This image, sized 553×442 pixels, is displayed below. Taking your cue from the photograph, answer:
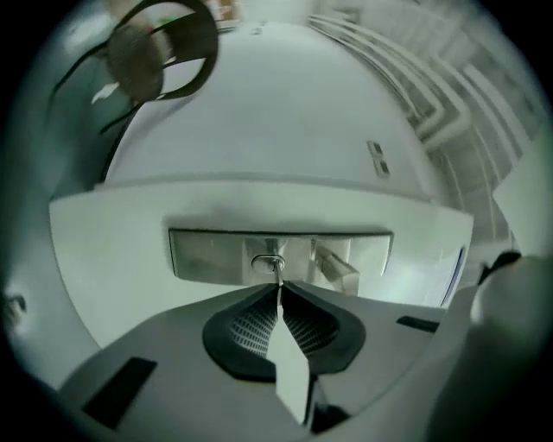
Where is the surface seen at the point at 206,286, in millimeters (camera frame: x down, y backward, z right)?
(88, -147, -93)

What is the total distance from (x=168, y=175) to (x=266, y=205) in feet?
0.428

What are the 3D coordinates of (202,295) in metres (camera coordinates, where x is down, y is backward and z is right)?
(0.104, -0.147, -0.101)

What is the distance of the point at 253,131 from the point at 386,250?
0.254 meters

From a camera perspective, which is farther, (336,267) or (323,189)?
(323,189)

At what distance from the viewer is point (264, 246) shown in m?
0.140

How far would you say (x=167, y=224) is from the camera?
0.133 m

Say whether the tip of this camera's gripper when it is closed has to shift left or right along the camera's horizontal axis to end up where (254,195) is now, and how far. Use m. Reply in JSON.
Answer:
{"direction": "left", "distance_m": 0.033}

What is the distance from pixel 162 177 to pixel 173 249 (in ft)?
0.299

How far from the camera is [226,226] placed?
141mm

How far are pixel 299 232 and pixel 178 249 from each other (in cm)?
14.7

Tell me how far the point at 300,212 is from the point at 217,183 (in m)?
0.100

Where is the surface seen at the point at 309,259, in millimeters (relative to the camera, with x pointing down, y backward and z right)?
(48, -146, 38)

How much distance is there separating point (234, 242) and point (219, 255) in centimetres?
2.5

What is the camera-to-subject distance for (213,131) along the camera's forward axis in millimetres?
142

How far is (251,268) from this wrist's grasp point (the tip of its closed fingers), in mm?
50

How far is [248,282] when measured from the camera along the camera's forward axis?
0.474 ft

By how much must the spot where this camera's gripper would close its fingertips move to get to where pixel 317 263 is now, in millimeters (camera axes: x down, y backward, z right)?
(1, -38, 40)

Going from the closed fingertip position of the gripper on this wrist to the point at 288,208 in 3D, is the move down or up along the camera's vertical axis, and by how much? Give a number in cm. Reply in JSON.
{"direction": "up", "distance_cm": 6.5}

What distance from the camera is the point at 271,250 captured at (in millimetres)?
141

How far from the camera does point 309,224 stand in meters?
0.151

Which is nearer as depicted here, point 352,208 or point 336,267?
point 336,267

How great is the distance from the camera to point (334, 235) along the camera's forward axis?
0.502ft

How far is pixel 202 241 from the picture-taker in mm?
134
